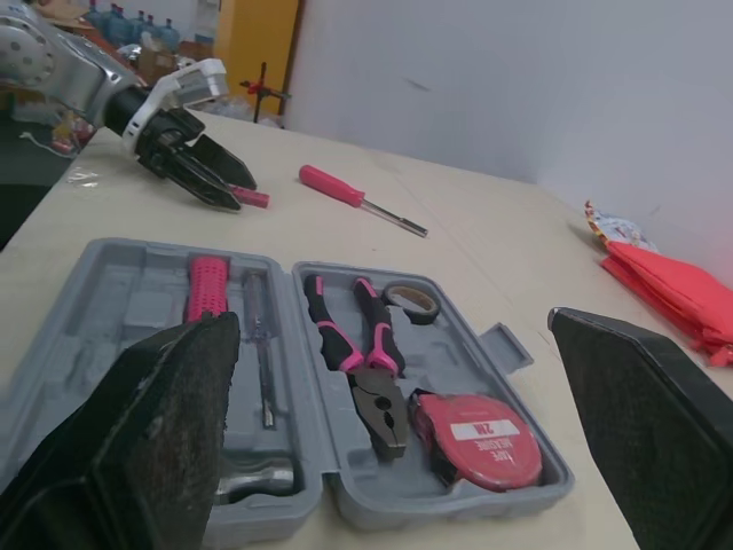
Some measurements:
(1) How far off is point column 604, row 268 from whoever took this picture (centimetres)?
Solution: Estimated at 62.8 cm.
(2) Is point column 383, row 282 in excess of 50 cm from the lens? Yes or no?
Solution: no
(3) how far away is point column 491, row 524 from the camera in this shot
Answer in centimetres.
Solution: It's 22.2 cm away.
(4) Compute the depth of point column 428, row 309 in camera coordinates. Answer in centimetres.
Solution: Looks like 35.9 cm.
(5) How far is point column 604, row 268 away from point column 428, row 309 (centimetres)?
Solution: approx 39.5 cm
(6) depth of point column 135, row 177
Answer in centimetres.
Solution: About 44.3 cm from the camera.
